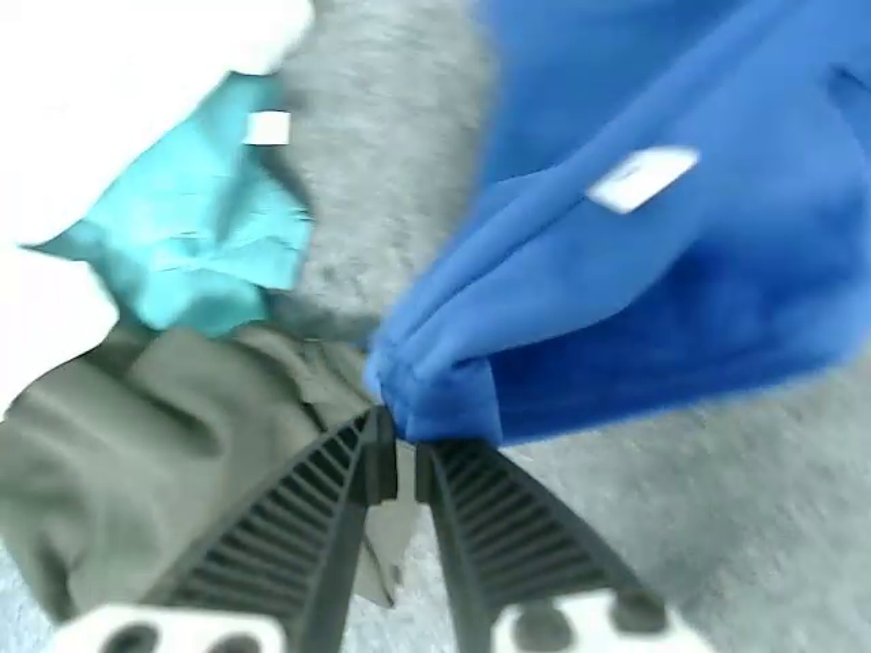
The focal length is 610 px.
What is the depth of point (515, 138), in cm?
23.7
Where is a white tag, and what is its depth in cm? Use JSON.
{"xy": [267, 125], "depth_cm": 25.0}
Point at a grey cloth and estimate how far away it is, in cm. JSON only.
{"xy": [134, 445], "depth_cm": 23.7}
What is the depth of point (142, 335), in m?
0.257
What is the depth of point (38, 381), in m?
0.235
